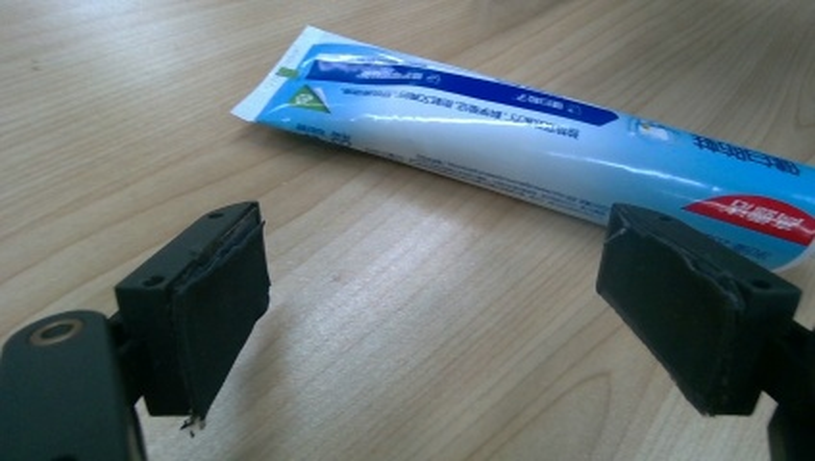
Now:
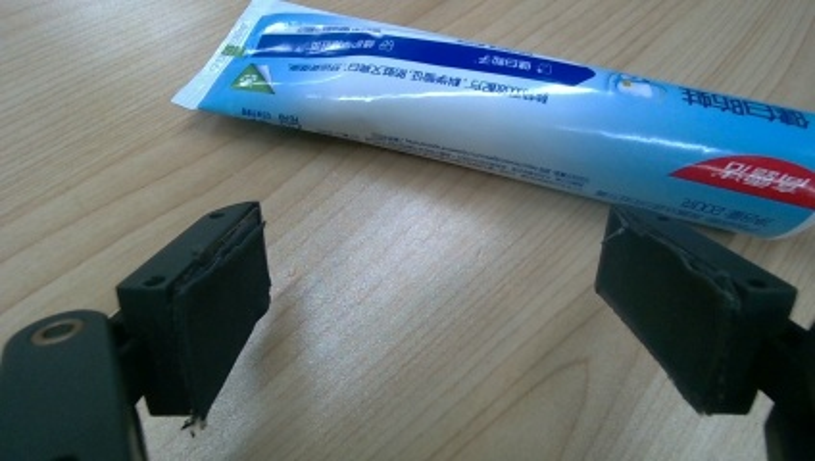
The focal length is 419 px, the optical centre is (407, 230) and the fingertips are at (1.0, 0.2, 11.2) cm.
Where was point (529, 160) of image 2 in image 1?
[558, 188]
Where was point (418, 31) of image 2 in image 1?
[458, 68]
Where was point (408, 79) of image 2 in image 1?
[454, 109]
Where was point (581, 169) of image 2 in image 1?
[604, 199]
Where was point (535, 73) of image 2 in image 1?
[566, 113]
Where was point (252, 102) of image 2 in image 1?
[307, 119]
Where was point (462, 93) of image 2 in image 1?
[502, 122]
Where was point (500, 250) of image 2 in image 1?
[527, 269]
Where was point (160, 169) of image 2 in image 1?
[213, 174]
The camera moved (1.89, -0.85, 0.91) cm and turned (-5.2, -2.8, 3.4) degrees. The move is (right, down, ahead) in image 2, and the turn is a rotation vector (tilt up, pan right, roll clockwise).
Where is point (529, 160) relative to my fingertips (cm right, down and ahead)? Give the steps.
Same point in image 1: (558, 188)
Lens distortion: small
With the camera's turn undone = (558, 188) rotated by (5.2, 2.8, -3.4) degrees = (580, 138)
Disparity in x = 580 - 529 = 51 px
Pixels from centre = 580 - 407 = 173 px
Depth = (focal length * move right - pixels from centre * move ahead) / disparity = (419 * 1.89 - 173 * 0.91) / 51 = (791.91 - 157.43) / 51 = 634.48 / 51 = 12.4 cm
Right of the camera = (x - centre x) * depth / focal length = (529 - 407) * 12.4 / 419 = 3.6 cm
Down from the camera = (y - centre y) * depth / focal length = (160 - 230) * 12.4 / 419 = -2.1 cm
From the fingertips = (right, down, depth) - fingertips = (3.6, -2.1, 12.4) - (1.0, 0.2, 11.2) = (2.6, -2.3, 1.2) cm
Would closing now pinch that exact spot? no
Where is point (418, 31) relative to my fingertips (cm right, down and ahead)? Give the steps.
Same point in image 1: (458, 68)
Lens distortion: small
With the camera's turn undone = (458, 68) rotated by (5.2, 2.8, -3.4) degrees = (470, 18)
Disparity in x = 470 - 418 = 52 px
Pixels from centre = 470 - 407 = 63 px
Depth = (focal length * move right - pixels from centre * move ahead) / disparity = (419 * 1.89 - 63 * 0.91) / 52 = (791.91 - 57.33) / 52 = 734.58 / 52 = 14.1 cm
Right of the camera = (x - centre x) * depth / focal length = (418 - 407) * 14.1 / 419 = 0.4 cm
Down from the camera = (y - centre y) * depth / focal length = (31 - 230) * 14.1 / 419 = -6.7 cm
From the fingertips = (right, down, depth) - fingertips = (0.4, -6.7, 14.1) - (1.0, 0.2, 11.2) = (-0.6, -6.9, 2.9) cm
Would closing now pinch that exact spot? no
